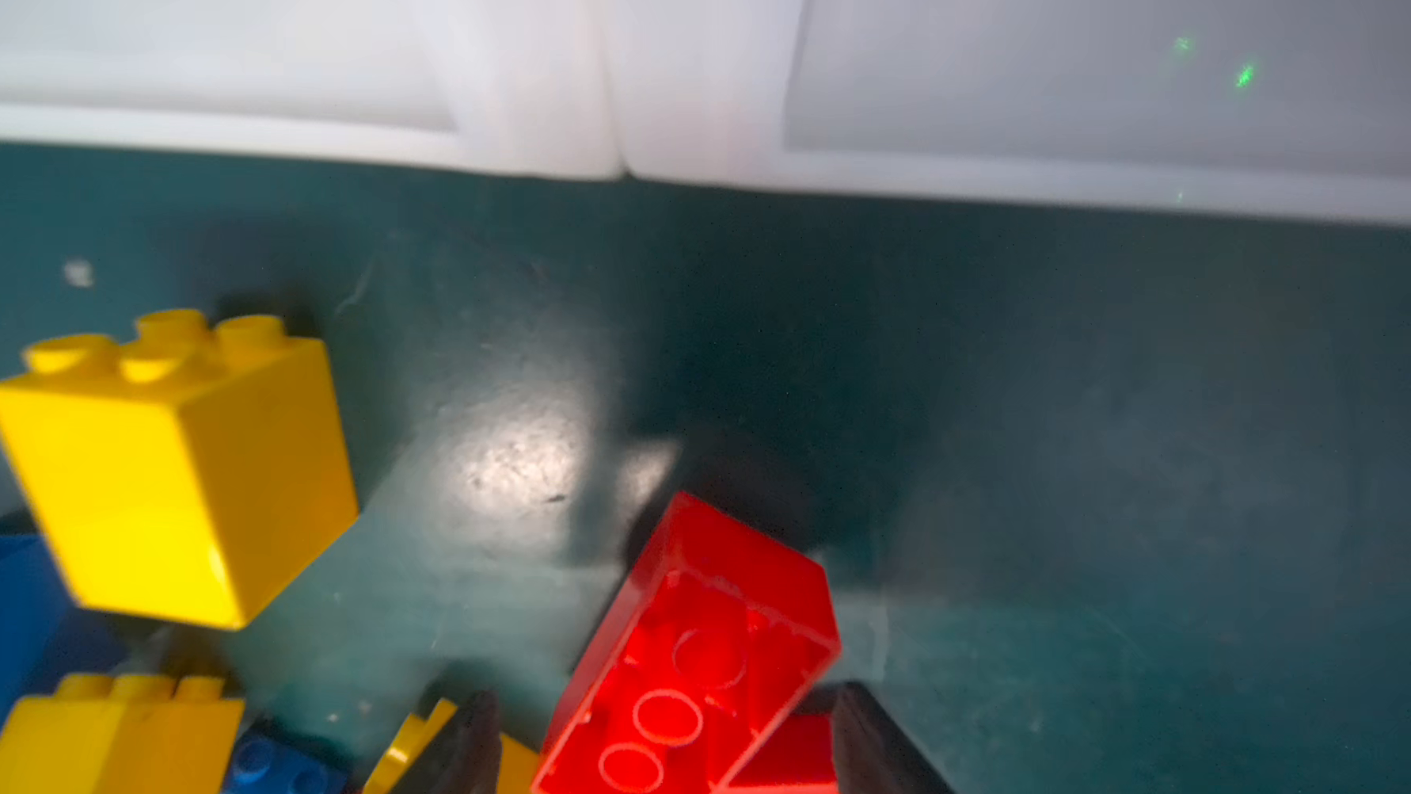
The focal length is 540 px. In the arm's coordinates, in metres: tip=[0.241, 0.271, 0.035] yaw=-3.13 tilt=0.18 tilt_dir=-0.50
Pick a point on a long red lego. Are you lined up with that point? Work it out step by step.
Long red lego: pixel (713, 632)
Where the gripper would land: (650, 702)
Offset right in the image ≈ 0.010 m
Offset up in the image ≈ 0.015 m
Image right, in the arm's axes = (cos(yaw), sin(yaw)) = (cos(-3.13), sin(-3.13)) = (-1.000, -0.012)
Image up, in the arm's axes = (-sin(yaw), cos(yaw)) = (0.012, -1.000)
Move = offset right × image right + offset up × image up = 0.010 × (-1.000, -0.012) + 0.015 × (0.012, -1.000) = (-0.010, -0.015) m
Goal = tip + move = (0.241, 0.271) + (-0.010, -0.015) = (0.231, 0.256) m
Length of the move = √((-0.010)² + (-0.015)²) = 0.018 m
Lined up (within 0.02 m)? 0.018 < 0.02, so yes
